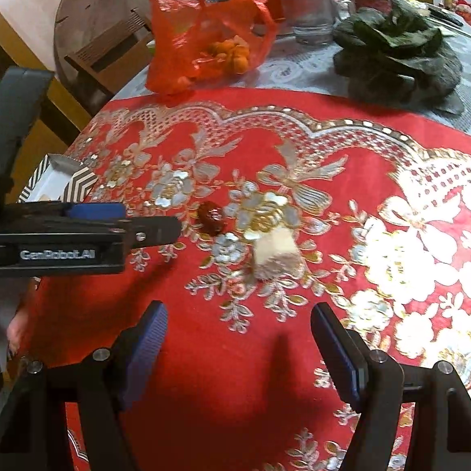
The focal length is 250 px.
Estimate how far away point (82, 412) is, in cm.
4.6
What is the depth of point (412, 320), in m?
0.126
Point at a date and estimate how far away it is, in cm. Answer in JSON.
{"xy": [211, 217], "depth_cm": 19.3}
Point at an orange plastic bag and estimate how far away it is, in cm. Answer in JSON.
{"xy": [206, 37], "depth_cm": 33.0}
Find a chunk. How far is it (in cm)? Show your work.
Location: (277, 253)
Opposite edges: (252, 256), (297, 247)
Span in the image = √((297 - 252)² + (256 - 247)²) = 46 px
Physical span ≈ 2.9 cm
Depth = focal length · physical span / span in the image = 250 · 2.9 / 46 = 15.8 cm
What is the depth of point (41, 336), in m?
0.226
